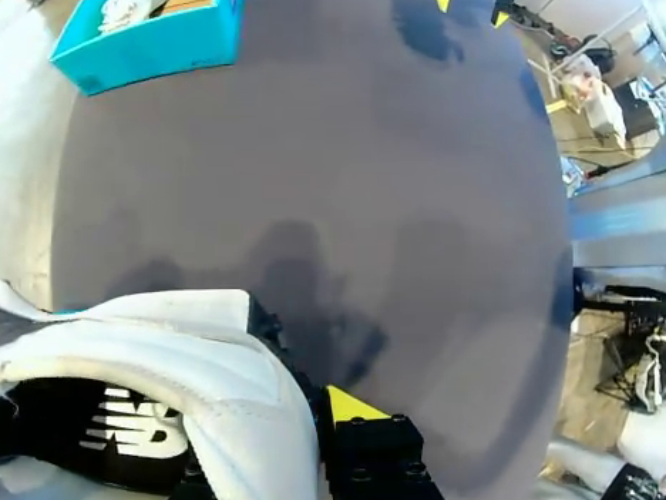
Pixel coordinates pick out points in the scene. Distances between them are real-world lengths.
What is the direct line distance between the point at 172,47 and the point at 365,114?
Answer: 319 millimetres
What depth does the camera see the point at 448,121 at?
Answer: 452 millimetres
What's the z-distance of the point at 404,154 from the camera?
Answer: 435 millimetres
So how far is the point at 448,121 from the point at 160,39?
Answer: 474 millimetres
